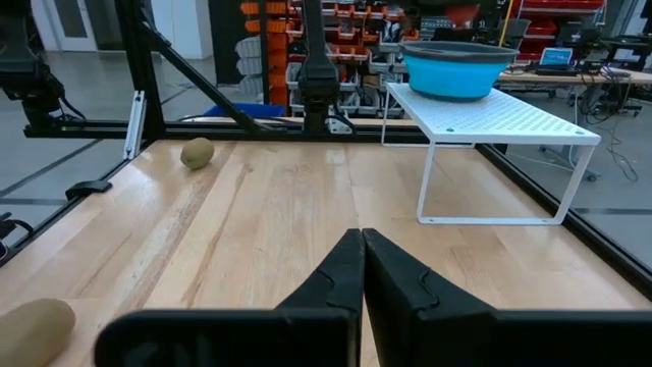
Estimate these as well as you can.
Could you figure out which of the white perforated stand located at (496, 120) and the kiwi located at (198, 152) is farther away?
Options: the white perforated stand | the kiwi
the kiwi
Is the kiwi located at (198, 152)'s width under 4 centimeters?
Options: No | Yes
No
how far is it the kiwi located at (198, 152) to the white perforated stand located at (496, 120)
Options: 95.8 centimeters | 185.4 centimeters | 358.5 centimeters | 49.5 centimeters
49.5 centimeters
